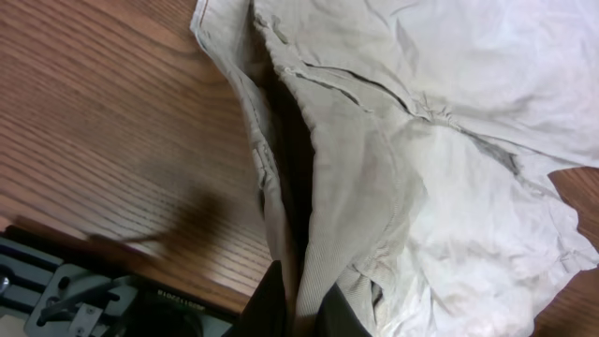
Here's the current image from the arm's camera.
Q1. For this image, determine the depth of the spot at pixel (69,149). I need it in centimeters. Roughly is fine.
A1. 25 centimeters

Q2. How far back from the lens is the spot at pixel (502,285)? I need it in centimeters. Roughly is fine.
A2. 37 centimeters

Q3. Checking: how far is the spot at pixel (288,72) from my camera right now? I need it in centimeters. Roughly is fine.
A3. 27 centimeters

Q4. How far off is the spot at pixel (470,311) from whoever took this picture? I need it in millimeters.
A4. 363 millimeters

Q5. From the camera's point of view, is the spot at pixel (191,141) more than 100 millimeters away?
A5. yes

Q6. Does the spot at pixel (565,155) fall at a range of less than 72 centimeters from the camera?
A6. yes

